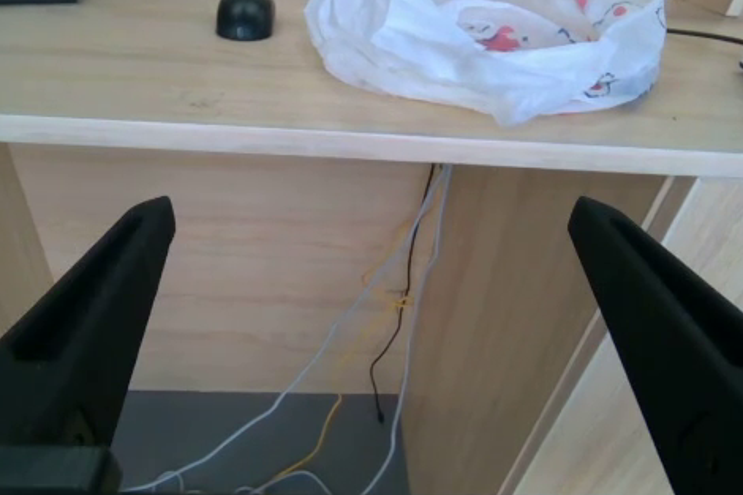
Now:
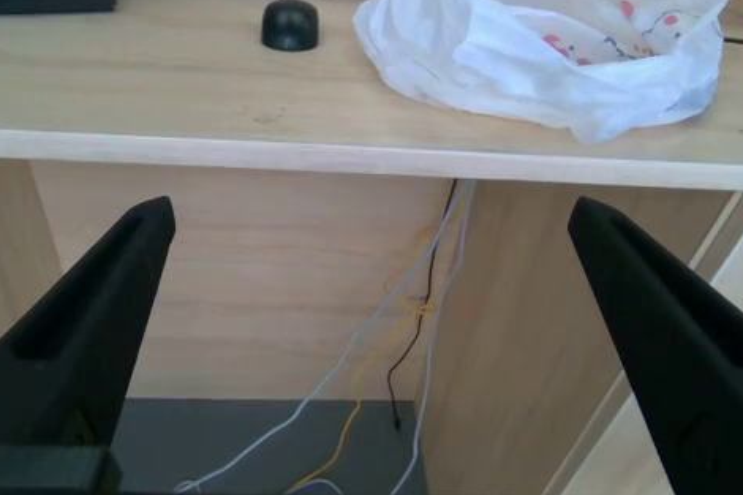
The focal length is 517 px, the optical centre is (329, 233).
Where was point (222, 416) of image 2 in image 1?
[206, 408]
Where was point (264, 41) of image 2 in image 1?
[219, 32]
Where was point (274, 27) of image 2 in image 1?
[228, 18]
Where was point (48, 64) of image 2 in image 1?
[3, 51]
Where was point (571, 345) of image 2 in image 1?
[529, 334]
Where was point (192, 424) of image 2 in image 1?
[176, 415]
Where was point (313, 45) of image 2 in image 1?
[267, 35]
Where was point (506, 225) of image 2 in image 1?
[476, 217]
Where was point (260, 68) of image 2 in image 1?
[211, 57]
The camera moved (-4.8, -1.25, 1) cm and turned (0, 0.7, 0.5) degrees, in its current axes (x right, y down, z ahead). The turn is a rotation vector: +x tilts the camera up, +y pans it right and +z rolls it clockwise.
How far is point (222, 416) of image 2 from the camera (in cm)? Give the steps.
Match in image 1: (206, 408)
Lens distortion: small
Without the rotation = (206, 408) rotated by (0, -0.7, -0.5) degrees = (201, 410)
Parallax in x = 201 − 222 = -21 px
Pixels from centre = 201 − 329 = -128 px
Depth = (focal length × move right − pixels from centre × move ahead) ÷ parallax = (517 × (-4.8) − (-128) × 1) ÷ (-21) = (-2481.6 − (-128)) ÷ (-21) = -2353.6 ÷ (-21) = 112.1 cm
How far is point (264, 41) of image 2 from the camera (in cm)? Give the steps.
Match in image 1: (219, 32)
Lens distortion: small
Without the rotation = (219, 32) rotated by (0, -0.7, -0.5) degrees = (211, 32)
Parallax in x = 211 − 264 = -53 px
Pixels from centre = 211 − 329 = -118 px
Depth = (focal length × move right − pixels from centre × move ahead) ÷ parallax = (517 × (-4.8) − (-118) × 1) ÷ (-53) = (-2481.6 − (-118)) ÷ (-53) = -2363.6 ÷ (-53) = 44.6 cm
